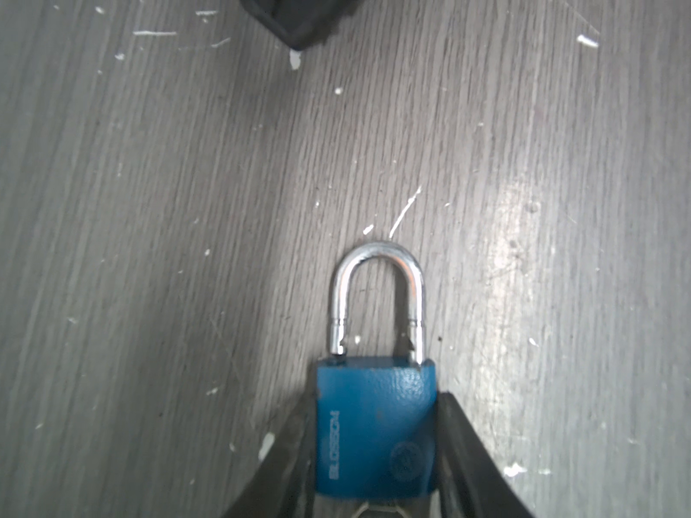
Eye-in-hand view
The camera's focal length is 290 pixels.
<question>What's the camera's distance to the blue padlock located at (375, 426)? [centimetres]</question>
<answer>9 cm</answer>
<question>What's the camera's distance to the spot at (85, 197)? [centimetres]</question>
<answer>12 cm</answer>
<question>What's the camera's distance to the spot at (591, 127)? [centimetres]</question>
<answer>10 cm</answer>
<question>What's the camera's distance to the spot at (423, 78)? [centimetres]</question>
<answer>11 cm</answer>
